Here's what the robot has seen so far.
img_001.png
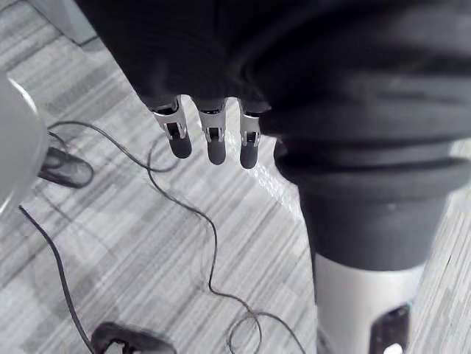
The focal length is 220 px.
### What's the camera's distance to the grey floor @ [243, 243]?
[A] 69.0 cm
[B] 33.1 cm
A

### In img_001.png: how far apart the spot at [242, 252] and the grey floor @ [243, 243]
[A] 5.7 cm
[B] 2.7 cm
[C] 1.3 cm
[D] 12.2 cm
B

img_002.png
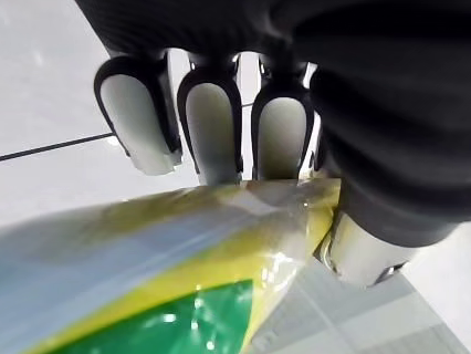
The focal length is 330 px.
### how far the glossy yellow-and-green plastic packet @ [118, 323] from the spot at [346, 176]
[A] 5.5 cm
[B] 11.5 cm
A

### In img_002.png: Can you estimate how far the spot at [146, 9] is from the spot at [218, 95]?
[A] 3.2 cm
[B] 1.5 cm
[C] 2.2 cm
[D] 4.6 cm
A

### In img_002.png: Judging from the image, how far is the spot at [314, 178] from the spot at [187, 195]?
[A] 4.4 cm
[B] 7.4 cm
A

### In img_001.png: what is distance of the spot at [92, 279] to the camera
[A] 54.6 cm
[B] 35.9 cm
A

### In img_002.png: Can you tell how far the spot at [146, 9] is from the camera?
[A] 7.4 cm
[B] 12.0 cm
A

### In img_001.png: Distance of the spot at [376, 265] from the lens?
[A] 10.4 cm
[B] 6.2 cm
B

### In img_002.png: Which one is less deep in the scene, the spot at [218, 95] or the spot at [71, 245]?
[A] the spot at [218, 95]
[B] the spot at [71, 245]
B

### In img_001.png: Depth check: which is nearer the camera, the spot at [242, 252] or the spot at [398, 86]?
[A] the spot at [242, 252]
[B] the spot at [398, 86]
B

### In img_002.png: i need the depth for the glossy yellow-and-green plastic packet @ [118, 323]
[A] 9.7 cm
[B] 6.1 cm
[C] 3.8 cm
B

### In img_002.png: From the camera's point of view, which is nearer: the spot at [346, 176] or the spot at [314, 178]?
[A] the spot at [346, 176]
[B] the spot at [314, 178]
A

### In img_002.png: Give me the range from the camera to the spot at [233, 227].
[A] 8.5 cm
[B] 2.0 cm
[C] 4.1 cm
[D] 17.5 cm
A

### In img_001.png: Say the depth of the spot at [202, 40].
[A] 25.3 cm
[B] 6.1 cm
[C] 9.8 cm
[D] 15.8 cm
B

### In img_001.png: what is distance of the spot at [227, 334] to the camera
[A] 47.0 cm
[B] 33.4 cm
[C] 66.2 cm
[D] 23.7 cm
C

